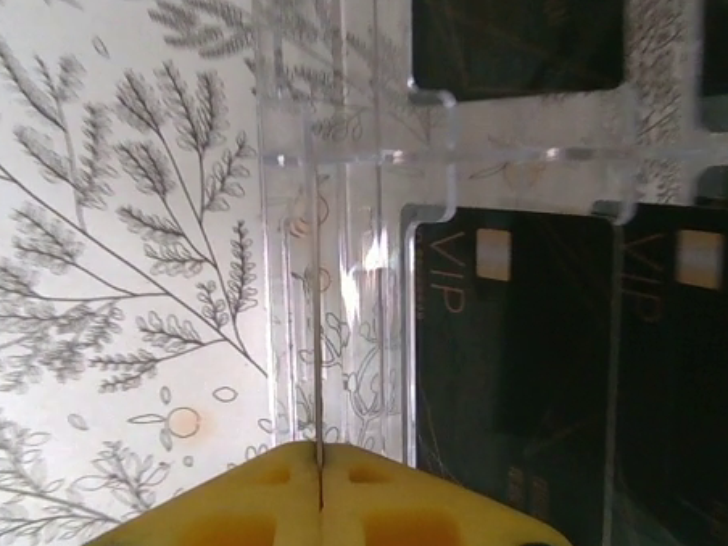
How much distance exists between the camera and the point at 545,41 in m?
0.122

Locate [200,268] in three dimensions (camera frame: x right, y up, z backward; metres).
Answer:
(-0.044, 0.001, -0.168)

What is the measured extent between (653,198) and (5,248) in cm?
15.1

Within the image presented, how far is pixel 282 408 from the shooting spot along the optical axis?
18.3 cm

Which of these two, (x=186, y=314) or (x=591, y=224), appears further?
(x=186, y=314)

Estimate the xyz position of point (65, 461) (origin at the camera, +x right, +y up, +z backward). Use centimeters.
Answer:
(-8.1, -5.1, -16.6)

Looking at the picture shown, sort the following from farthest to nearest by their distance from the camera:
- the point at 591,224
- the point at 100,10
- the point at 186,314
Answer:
the point at 186,314, the point at 100,10, the point at 591,224

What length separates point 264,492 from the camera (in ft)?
0.249

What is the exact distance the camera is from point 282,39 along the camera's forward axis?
16.4 cm

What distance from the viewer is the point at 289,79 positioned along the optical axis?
16.6cm

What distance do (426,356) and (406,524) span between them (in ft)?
0.297

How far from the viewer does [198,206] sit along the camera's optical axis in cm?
16.5

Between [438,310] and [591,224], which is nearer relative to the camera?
[591,224]

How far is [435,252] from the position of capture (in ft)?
0.499

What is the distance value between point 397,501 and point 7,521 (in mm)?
140

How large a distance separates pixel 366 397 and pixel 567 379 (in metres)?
0.070

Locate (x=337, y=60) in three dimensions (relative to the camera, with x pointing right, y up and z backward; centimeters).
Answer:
(-0.7, 5.8, -16.9)

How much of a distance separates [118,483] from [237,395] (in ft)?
0.133

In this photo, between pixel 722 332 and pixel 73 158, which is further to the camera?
pixel 73 158

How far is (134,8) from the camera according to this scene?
15.0cm

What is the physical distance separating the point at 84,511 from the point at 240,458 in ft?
0.146

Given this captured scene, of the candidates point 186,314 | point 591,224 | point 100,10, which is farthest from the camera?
point 186,314

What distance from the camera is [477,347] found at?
15.0 cm
